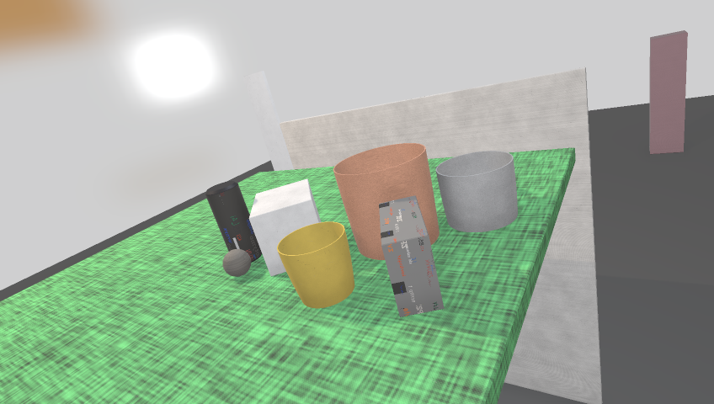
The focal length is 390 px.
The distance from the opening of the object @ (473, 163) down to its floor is 82mm.
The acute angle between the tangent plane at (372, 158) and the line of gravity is 1°.
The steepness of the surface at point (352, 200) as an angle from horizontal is 88°.
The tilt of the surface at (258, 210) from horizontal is 1°.
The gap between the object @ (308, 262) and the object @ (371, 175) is 22mm.
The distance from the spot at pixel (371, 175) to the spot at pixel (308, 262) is 136mm.
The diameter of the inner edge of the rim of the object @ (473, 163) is 105mm.
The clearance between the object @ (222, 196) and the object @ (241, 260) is 8mm.
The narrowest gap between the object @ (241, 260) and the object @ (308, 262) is 121mm.
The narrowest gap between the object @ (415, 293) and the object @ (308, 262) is 46mm.
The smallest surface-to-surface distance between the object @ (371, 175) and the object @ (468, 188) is 11mm.
